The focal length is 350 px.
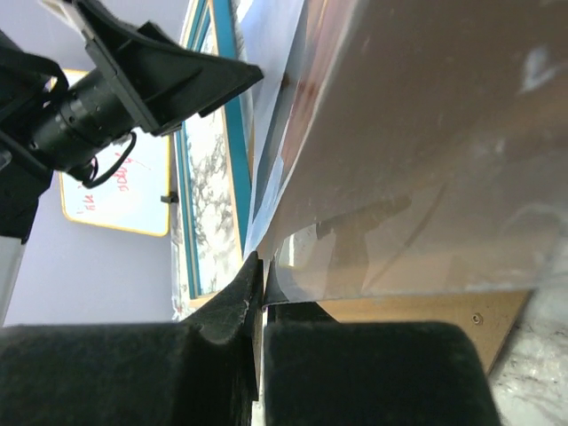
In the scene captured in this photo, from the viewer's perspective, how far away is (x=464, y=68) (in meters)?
0.151

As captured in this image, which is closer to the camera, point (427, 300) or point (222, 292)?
point (222, 292)

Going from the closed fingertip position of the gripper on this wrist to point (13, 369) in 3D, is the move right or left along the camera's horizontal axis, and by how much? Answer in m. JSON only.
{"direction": "left", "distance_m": 0.018}

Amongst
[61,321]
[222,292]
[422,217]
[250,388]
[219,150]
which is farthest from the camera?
[61,321]

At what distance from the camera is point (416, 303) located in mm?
186

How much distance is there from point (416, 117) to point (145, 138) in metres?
0.704

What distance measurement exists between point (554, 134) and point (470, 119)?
0.113 feet

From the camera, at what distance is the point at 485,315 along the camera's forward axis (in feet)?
0.491

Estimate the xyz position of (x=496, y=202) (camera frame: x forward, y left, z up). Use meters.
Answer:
(0.146, -0.089, 0.005)

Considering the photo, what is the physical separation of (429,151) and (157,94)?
194mm

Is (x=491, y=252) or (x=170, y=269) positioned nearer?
(x=491, y=252)

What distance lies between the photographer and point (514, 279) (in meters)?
0.141

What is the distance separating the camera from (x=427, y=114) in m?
0.170

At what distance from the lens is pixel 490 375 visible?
0.151 m

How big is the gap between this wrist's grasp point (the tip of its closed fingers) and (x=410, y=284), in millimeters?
86

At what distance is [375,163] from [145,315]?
2.784 feet

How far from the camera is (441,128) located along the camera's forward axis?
6.50 inches

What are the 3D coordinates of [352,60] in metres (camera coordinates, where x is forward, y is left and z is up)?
(0.207, -0.040, 0.093)

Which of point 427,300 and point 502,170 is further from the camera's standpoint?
point 427,300

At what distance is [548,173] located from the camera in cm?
12.8

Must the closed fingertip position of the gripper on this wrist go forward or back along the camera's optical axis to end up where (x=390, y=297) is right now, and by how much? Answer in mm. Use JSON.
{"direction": "forward", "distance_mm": 54}

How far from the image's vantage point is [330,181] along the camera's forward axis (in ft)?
0.742

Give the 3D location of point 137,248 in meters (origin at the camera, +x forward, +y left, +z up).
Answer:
(0.910, 0.393, -0.088)

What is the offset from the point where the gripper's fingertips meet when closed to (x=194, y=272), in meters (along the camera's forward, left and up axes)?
(0.509, 0.168, -0.087)

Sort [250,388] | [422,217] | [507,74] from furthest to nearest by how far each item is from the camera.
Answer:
[422,217]
[507,74]
[250,388]

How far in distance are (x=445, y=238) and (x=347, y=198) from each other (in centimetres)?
6.6

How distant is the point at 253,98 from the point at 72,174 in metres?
0.195
